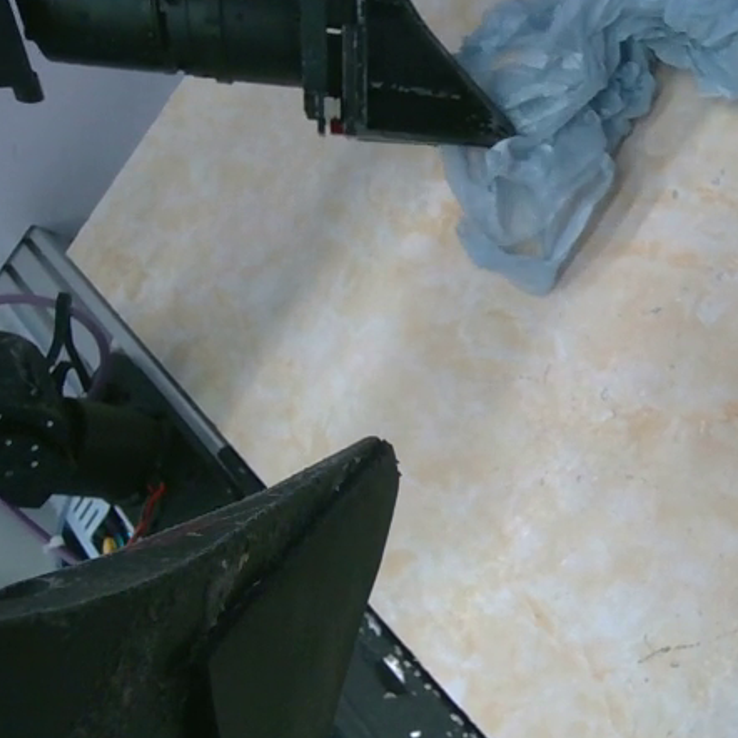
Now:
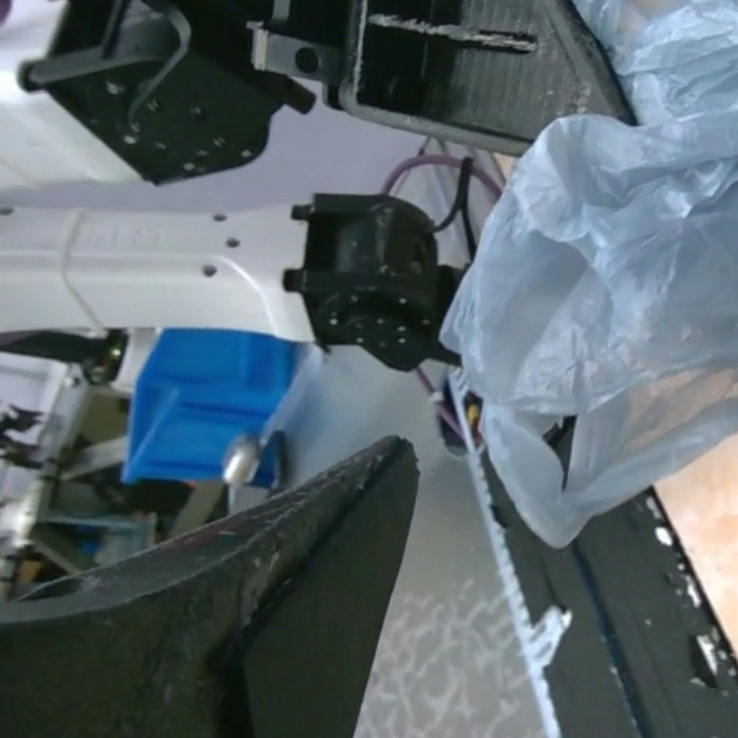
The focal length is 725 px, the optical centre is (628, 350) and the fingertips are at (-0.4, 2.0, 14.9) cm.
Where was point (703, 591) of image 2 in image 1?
[381, 620]
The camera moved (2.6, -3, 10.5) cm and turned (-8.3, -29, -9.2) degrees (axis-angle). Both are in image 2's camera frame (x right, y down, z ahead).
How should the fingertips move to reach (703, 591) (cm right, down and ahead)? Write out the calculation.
In image 1: (381, 620)
Lens distortion: small
With the camera's turn undone = (381, 620) rotated by (8.3, 29, 9.2) degrees = (731, 484)
Shift in y = 484 − 591 = -107 px
Pixels from centre = 484 − 350 = 134 px
Depth = (focal length × move down − pixels from centre × move ahead) ÷ shift = (725 × (-3) − 134 × 10.5) ÷ (-107) = (-2175 − 1407) ÷ (-107) = -3582 ÷ (-107) = 33.5 cm
Right of the camera = (x − centre x) × depth ÷ focal length = (703 − 628) × 33.5 ÷ 725 = 3.5 cm
Down from the camera = (y − centre y) × depth ÷ focal length = (591 − 350) × 33.5 ÷ 725 = 11.1 cm
Offset = (right, down, depth) − fingertips = (3.5, 11.1, 33.5) − (-0.4, 2.0, 14.9) = (3.9, 9.1, 18.6) cm
Would the fingertips close on that exact spot? no
